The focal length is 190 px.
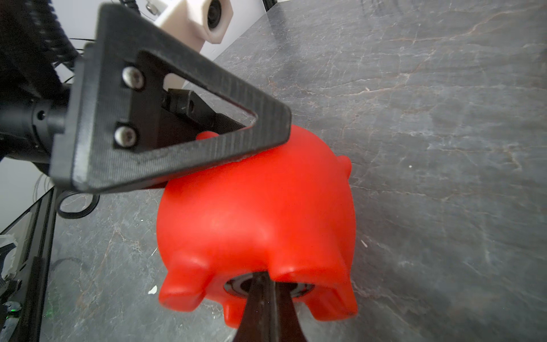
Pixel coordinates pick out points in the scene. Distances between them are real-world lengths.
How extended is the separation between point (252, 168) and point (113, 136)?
0.173ft

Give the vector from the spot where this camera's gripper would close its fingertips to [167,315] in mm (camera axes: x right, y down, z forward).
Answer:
(-88, 68, 73)

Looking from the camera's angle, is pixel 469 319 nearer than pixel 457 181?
Yes

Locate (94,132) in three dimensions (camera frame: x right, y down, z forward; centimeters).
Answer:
(-6.1, -1.2, 6.7)

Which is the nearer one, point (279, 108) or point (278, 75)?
point (279, 108)

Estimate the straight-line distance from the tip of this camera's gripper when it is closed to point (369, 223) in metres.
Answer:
0.092

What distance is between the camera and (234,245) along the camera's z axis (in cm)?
7.3

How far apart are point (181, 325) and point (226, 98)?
0.578 feet

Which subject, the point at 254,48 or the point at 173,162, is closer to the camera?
the point at 173,162

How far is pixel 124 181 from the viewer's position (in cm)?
7.0

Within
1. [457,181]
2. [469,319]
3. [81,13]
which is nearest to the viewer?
[469,319]

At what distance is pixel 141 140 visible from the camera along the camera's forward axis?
0.252 feet

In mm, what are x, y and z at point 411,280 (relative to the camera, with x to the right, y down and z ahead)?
(89, 64, 118)

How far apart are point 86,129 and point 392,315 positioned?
17.3cm

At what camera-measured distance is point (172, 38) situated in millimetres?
75

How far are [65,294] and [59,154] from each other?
283 mm

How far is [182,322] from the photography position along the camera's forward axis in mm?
160

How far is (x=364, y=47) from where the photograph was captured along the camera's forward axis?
267 millimetres

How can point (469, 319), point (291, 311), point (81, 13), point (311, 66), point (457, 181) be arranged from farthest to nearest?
1. point (81, 13)
2. point (311, 66)
3. point (457, 181)
4. point (469, 319)
5. point (291, 311)

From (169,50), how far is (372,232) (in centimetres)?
15.9

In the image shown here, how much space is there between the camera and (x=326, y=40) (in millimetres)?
319

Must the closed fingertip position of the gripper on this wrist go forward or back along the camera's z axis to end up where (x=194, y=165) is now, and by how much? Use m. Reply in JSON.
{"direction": "back", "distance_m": 0.019}

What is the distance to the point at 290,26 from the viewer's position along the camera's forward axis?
41.2cm

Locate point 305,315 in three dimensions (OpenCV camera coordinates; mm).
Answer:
(26, 91, 130)

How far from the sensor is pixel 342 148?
0.628 ft

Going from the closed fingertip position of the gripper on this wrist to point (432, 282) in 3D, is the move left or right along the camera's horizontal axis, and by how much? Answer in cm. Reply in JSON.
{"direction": "right", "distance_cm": 9.8}

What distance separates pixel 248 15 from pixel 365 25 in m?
0.400
